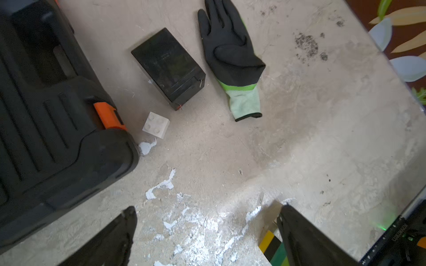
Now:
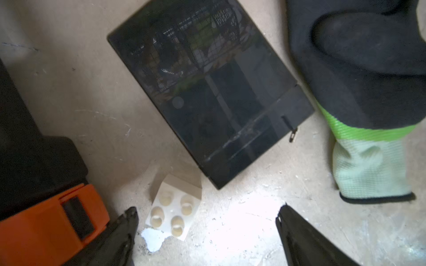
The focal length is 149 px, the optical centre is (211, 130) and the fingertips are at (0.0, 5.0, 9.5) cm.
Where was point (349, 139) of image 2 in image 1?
[229, 90]
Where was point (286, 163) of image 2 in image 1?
[210, 108]
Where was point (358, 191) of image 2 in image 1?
[239, 114]
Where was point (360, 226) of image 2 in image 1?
[249, 137]
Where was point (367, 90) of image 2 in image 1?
[235, 72]
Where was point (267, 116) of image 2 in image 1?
[188, 76]
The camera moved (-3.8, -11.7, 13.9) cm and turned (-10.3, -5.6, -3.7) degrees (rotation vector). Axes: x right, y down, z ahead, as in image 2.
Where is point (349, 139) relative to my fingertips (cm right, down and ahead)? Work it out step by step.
In image 1: (229, 90)
Lens distortion: small
Without the rotation = (229, 90) rotated by (10.3, 5.6, 3.7) degrees = (250, 60)
Disparity in x = 250 - 349 = -99 px
Pixels from centre = 250 - 211 = 39 px
Depth = (focal length * move right - pixels from centre * move ahead) / disparity = (149 * (-3.8) - 39 * 13.9) / (-99) = (-566.2 - 542.1) / (-99) = -1108.3 / (-99) = 11.2 cm
Right of the camera = (x - centre x) * depth / focal length = (349 - 211) * 11.2 / 149 = 10.4 cm
Down from the camera = (y - centre y) * depth / focal length = (139 - 130) * 11.2 / 149 = 0.7 cm
Offset = (right, down, depth) - fingertips = (10.4, 0.7, 11.2) - (0.0, 5.0, 9.5) = (10.4, -4.3, 1.7) cm
Between the fingers? no
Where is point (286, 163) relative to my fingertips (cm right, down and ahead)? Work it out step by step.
In image 1: (210, 108)
Lens distortion: small
Without the rotation = (210, 108) rotated by (10.3, 5.6, 3.7) degrees = (227, 80)
Disparity in y = 80 - 163 = -83 px
Pixels from centre = 80 - 130 = -50 px
Depth = (focal length * move down - pixels from centre * move ahead) / disparity = (149 * (-11.7) - (-50) * 13.9) / (-83) = (-1743.3 - (-695)) / (-83) = -1048.3 / (-83) = 12.6 cm
Right of the camera ≈ 6.4 cm
Down from the camera ≈ 2.6 cm
Offset = (right, down, depth) - fingertips = (6.4, 2.6, 12.6) - (0.0, 5.0, 9.5) = (6.4, -2.4, 3.1) cm
Between the fingers? no
